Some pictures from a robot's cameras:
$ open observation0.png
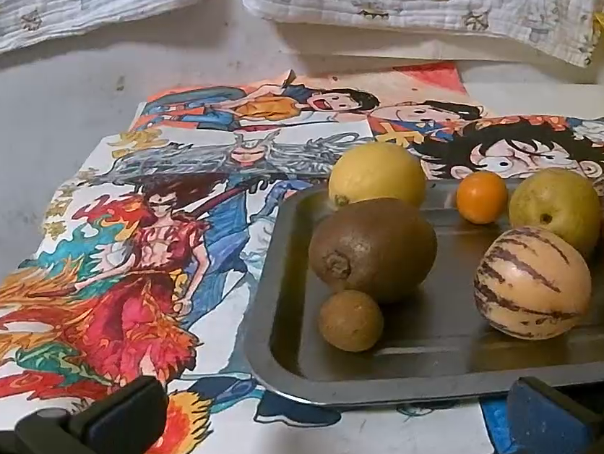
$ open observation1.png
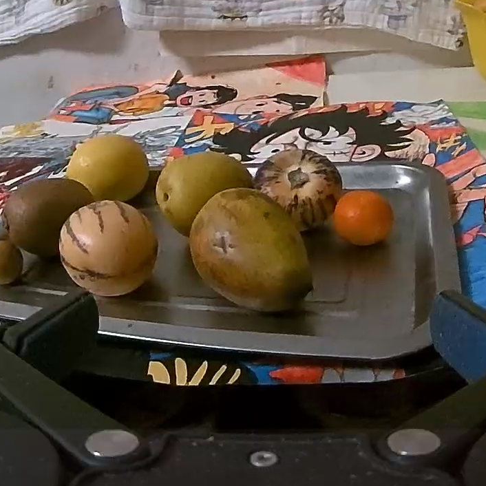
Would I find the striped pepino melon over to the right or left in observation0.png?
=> right
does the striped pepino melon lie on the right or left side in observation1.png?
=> left
